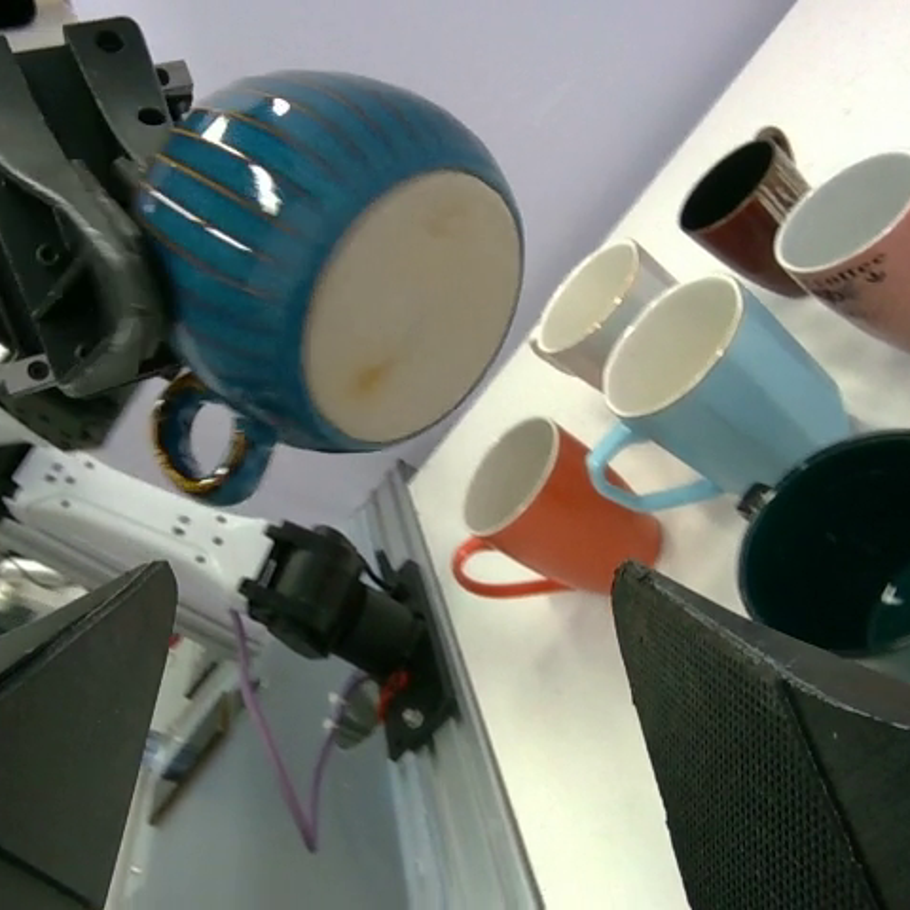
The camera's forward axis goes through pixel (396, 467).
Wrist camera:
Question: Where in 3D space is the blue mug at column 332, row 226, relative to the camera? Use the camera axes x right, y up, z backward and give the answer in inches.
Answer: (-0.5, 1.8, -5.7)

